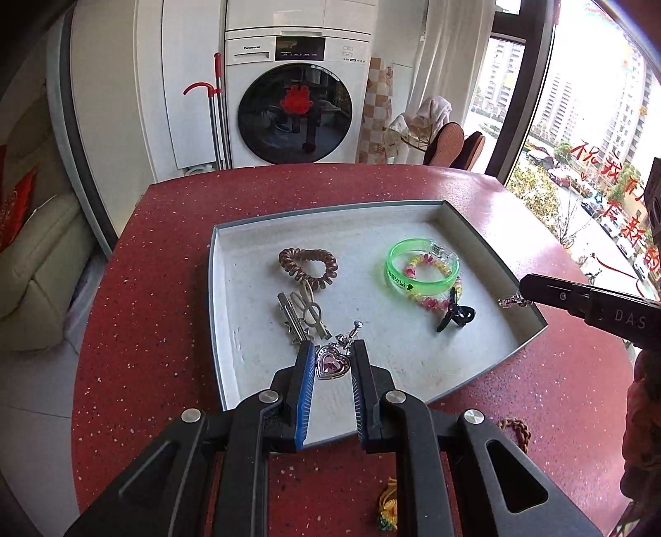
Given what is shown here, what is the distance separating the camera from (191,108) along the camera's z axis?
0.748 metres

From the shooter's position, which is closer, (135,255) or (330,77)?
(135,255)

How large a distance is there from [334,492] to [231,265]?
0.223 meters

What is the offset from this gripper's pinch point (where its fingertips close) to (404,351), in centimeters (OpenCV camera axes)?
(5.9, 2.2, 7.0)

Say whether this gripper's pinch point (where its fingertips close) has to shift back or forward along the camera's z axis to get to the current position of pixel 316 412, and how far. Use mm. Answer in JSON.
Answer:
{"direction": "forward", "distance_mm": 35}

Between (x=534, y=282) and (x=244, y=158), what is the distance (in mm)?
1173

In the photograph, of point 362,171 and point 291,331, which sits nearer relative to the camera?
point 291,331

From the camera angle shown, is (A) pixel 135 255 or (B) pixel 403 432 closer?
(B) pixel 403 432

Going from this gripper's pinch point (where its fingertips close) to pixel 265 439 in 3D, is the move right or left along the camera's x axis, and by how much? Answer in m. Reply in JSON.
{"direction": "left", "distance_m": 0.019}

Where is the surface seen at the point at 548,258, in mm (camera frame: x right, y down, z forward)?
(372, -41, 322)

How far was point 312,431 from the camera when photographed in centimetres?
15.6

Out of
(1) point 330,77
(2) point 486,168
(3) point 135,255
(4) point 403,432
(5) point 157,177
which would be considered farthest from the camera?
(2) point 486,168

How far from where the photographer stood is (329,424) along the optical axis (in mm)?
160

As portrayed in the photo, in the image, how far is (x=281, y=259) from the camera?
23.4 centimetres

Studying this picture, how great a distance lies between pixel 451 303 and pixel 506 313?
8.7cm

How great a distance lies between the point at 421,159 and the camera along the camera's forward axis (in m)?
0.950

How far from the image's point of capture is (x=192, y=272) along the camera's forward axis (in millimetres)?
240

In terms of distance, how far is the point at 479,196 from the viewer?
418 mm

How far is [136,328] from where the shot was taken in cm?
19.1

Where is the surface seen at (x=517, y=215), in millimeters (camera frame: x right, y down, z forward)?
(367, -133, 397)

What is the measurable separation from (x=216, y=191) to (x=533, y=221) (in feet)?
1.960

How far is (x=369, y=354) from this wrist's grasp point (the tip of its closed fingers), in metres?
0.076

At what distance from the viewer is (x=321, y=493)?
0.128 meters

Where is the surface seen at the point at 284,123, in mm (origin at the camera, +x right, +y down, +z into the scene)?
(-207, -682, 925)

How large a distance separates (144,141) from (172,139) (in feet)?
1.056

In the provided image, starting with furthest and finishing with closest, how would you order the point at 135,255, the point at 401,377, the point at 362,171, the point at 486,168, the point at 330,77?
1. the point at 486,168
2. the point at 330,77
3. the point at 362,171
4. the point at 135,255
5. the point at 401,377

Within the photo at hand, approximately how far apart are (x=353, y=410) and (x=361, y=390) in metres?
0.098
